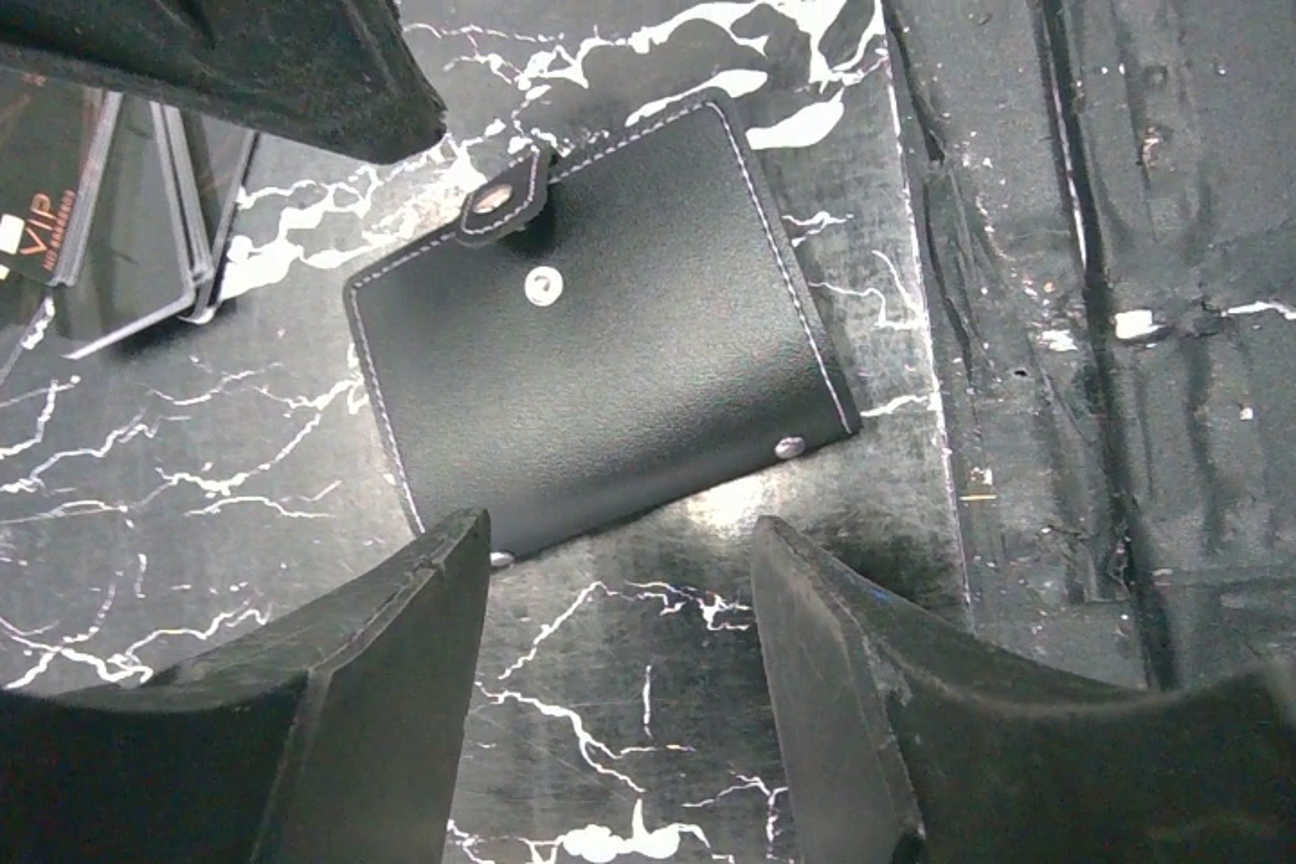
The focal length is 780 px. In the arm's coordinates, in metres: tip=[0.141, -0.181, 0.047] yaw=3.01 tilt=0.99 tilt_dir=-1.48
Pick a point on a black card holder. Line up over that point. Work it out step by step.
Black card holder: pixel (602, 369)
Where the gripper would land: (666, 525)
Gap right in the picture ≈ -0.009 m
Gap up in the picture ≈ 0.034 m
Picture right, in the arm's axes = (cos(yaw), sin(yaw)) = (cos(3.01), sin(3.01)) = (-0.991, 0.131)
Picture up, in the arm's axes = (-sin(yaw), cos(yaw)) = (-0.131, -0.991)
Move = gap right × picture right + gap up × picture up = -0.009 × (-0.991, 0.131) + 0.034 × (-0.131, -0.991) = (0.004, -0.035) m
Target = tip + move = (0.141, -0.181) + (0.004, -0.035) = (0.145, -0.216) m
Length of the move = √(0.004² + (-0.035)²) = 0.035 m
Lined up to begin with (within 0.02 m)? 0.035 ≥ 0.02, so no
